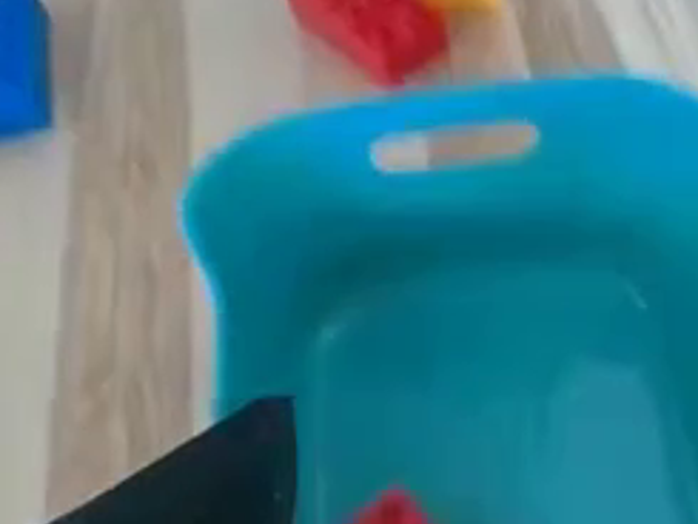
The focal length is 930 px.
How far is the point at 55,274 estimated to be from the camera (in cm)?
33.5

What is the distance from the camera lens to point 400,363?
288 mm

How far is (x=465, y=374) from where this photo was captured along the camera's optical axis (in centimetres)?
28.3

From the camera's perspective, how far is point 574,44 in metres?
0.351

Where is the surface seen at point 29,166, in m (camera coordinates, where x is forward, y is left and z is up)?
(0.363, 0.120, 0.036)

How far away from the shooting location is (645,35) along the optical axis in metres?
0.347

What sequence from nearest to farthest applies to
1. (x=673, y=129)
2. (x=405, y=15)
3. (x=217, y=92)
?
(x=673, y=129)
(x=405, y=15)
(x=217, y=92)

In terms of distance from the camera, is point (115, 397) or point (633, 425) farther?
point (115, 397)

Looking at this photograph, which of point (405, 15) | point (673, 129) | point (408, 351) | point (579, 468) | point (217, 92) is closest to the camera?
point (673, 129)

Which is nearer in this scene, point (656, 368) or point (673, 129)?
point (673, 129)

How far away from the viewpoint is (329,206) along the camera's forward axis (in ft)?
0.879

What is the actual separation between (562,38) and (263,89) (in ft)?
0.387

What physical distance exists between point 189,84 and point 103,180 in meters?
0.052

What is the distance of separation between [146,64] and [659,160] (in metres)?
0.221

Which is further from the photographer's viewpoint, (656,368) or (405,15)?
(405,15)

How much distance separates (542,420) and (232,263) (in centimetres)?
10.2

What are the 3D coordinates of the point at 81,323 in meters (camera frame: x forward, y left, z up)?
(0.323, 0.090, -0.021)

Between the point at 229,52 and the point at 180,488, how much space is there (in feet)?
1.041

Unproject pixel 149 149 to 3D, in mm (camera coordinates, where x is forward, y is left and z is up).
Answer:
(358, 74, 42)

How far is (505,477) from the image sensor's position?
0.265 metres

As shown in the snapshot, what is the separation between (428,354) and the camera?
0.288m

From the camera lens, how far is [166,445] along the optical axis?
29.4 centimetres

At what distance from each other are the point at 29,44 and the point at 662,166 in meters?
0.250
